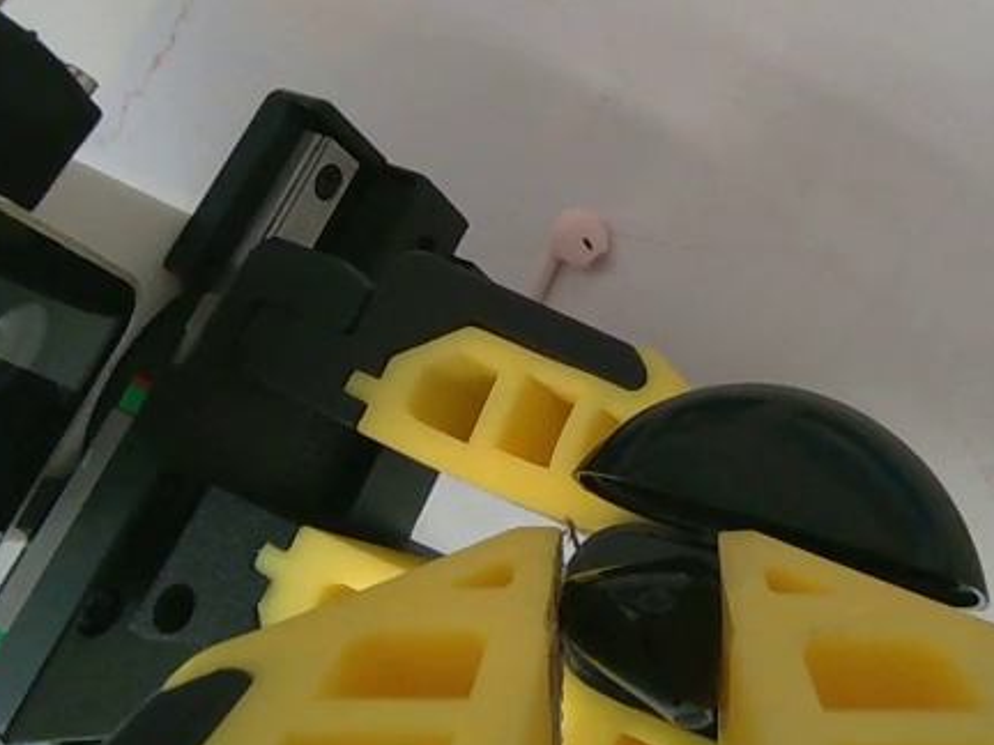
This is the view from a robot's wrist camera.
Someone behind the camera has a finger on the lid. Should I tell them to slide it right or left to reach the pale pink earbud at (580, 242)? left
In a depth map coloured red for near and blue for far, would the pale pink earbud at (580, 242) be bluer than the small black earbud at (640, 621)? yes
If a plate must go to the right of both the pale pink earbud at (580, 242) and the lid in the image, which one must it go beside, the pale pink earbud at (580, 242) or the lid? the lid
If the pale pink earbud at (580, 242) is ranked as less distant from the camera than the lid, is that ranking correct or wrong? wrong
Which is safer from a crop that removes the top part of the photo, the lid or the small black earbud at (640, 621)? the small black earbud
